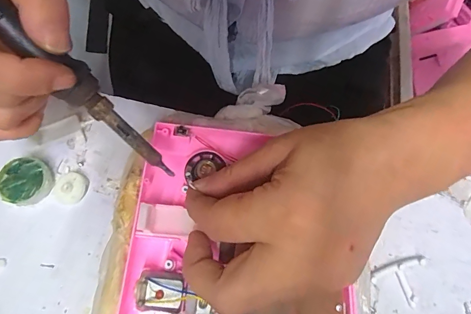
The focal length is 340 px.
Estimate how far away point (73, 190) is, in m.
0.247
